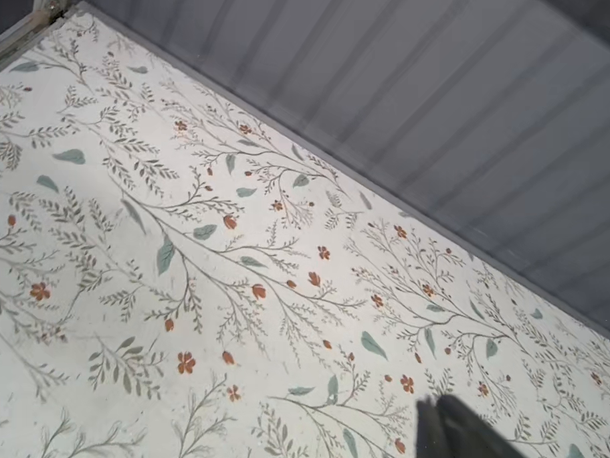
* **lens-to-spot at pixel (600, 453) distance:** 24 inches.
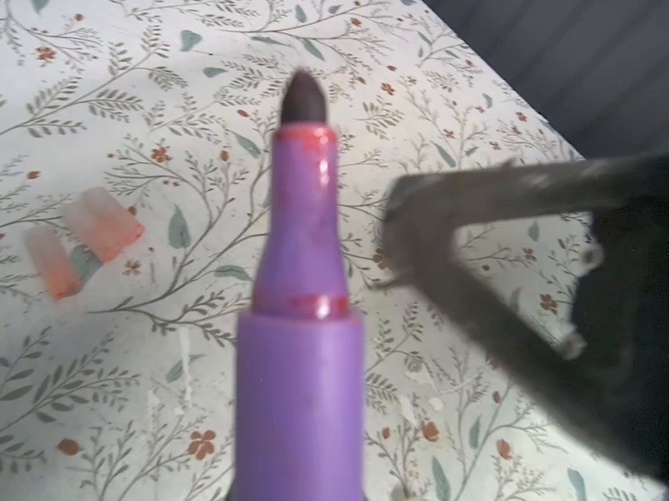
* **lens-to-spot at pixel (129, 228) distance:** 10 inches.
